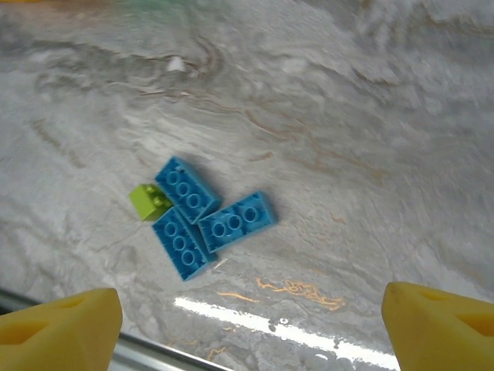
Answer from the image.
depth at the small blue brick located at 248,216: 0.264 m.
